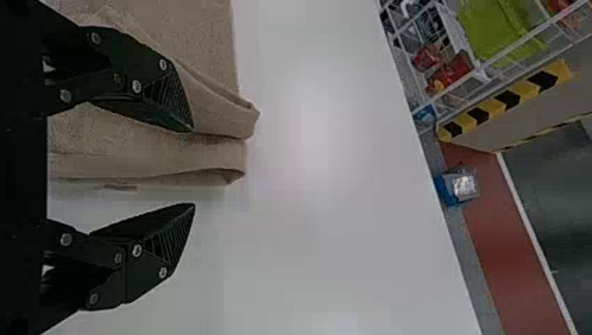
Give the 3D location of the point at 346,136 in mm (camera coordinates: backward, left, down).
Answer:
(-414, -63, -41)

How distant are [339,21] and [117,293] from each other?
527 millimetres

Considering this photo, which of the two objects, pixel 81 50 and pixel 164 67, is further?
pixel 164 67

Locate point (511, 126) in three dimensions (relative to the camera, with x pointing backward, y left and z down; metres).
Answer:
(-2.166, -1.522, -0.287)

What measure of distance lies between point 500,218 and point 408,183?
7.827 ft

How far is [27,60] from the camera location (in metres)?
0.092

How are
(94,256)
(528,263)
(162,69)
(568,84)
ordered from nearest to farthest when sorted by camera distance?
(94,256)
(162,69)
(568,84)
(528,263)

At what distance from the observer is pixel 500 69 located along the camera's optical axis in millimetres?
1332

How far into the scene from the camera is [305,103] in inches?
15.62

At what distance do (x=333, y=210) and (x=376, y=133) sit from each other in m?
0.163

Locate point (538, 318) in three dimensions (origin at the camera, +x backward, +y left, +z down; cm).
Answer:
(-205.3, -162.2, 104.4)

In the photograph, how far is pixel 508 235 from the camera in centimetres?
230.6

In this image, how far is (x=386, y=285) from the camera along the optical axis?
345 millimetres

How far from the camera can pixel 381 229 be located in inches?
14.90

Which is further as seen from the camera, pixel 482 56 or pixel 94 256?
pixel 482 56

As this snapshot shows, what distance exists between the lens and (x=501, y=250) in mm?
2166

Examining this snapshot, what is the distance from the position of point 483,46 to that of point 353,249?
4.528 feet

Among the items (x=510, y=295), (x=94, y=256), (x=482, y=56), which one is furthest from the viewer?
(x=510, y=295)

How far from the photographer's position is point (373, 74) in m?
0.517

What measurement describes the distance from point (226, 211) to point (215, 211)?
0.010 meters

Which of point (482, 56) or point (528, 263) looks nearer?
point (482, 56)

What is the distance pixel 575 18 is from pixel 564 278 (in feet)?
7.378

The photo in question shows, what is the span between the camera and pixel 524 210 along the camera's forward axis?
2587 millimetres
